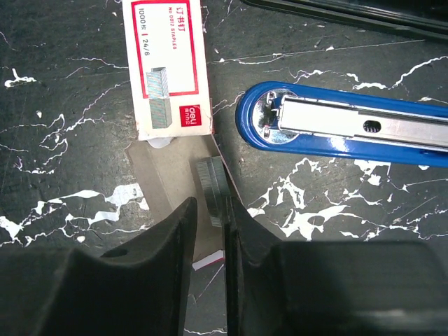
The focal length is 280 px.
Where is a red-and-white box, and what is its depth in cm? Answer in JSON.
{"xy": [162, 28], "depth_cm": 12.7}
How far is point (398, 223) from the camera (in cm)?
16.7
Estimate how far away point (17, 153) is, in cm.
14.8
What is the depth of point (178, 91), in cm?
13.2
